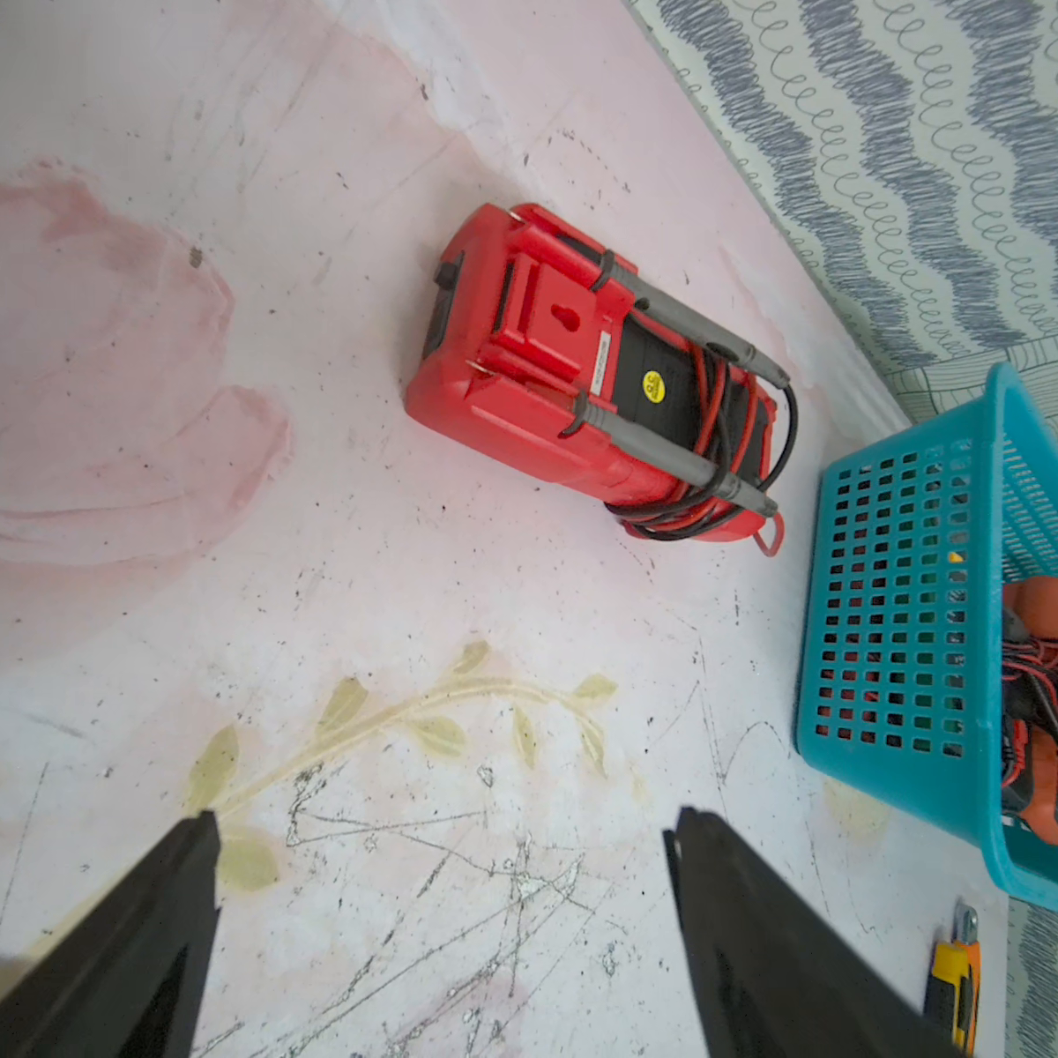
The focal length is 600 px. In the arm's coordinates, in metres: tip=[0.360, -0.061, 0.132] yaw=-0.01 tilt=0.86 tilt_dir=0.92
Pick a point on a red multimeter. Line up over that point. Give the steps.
Red multimeter: pixel (585, 376)
Spot straight below the gripper: (241, 741)
Gap right in the picture ≈ 0.105 m
Gap up in the picture ≈ 0.121 m
Picture right, in the arm's axes = (cos(yaw), sin(yaw)) = (cos(-0.01), sin(-0.01)) = (1.000, -0.010)
Picture up, in the arm's axes = (-sin(yaw), cos(yaw)) = (0.010, 1.000)
Move = gap right × picture right + gap up × picture up = 0.105 × (1.000, -0.010) + 0.121 × (0.010, 1.000) = (0.106, 0.120) m
New position = tip + move = (0.360, -0.061) + (0.106, 0.120) = (0.466, 0.059) m
Length of the move = √(0.106² + 0.120²) = 0.160 m
Already lined up (within 0.02 m)? 0.160 ≥ 0.02, so no
